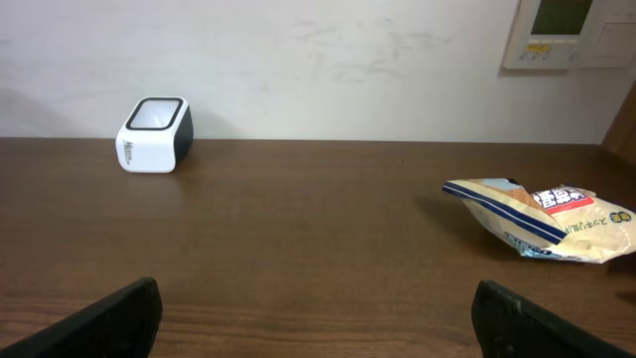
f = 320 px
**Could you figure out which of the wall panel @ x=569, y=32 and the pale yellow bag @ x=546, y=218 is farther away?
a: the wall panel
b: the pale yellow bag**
a

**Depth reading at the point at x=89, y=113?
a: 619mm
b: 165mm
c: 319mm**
a

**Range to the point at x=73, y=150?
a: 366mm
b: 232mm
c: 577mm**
c

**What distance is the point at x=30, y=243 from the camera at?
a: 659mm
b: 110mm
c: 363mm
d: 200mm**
c

